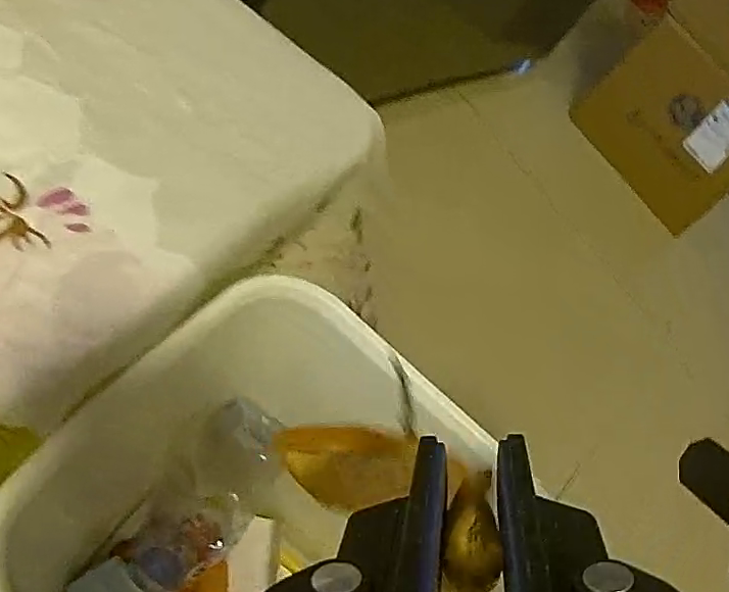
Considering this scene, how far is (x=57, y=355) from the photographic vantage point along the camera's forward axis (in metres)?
0.194

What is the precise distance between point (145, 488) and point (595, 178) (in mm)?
945

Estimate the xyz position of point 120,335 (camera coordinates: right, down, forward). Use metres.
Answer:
(-0.088, 0.014, 0.214)

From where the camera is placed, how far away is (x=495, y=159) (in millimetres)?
945

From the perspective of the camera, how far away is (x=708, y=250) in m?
1.149

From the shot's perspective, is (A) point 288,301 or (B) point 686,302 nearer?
(A) point 288,301

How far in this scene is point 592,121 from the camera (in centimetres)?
112.1

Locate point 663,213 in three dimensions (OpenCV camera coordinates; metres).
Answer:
(0.565, -0.161, 1.097)

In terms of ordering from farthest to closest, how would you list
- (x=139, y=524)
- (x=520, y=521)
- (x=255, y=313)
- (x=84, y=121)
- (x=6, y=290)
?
(x=139, y=524), (x=255, y=313), (x=84, y=121), (x=6, y=290), (x=520, y=521)

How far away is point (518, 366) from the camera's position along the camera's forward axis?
0.727 m

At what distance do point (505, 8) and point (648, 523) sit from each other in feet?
2.393

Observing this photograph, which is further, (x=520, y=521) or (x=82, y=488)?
(x=82, y=488)

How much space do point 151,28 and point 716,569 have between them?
0.854 m

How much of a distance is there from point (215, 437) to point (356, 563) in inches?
12.27

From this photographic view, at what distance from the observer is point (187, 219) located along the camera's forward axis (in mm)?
249

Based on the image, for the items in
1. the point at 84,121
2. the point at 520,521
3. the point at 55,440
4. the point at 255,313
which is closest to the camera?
the point at 520,521

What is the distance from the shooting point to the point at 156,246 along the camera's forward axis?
0.770ft

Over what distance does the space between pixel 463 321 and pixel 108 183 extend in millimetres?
538

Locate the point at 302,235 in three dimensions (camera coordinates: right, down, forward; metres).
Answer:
(-0.033, -0.032, 0.332)

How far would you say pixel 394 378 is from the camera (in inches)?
12.44

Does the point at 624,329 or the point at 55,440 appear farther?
the point at 624,329

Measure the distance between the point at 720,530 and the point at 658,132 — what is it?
713 millimetres

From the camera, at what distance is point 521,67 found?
1.165 m
